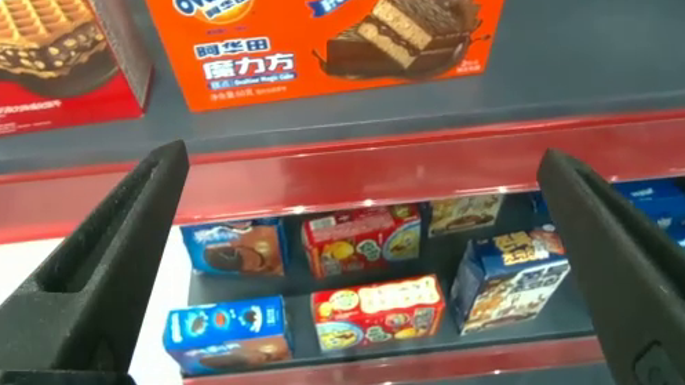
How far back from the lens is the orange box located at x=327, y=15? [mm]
222 millimetres
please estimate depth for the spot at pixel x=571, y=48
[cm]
28.5 centimetres
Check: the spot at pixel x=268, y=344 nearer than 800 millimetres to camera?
Yep
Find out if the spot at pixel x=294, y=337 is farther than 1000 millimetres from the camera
Nope
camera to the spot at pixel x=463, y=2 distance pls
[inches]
8.9 inches
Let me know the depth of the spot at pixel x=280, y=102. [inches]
10.1 inches
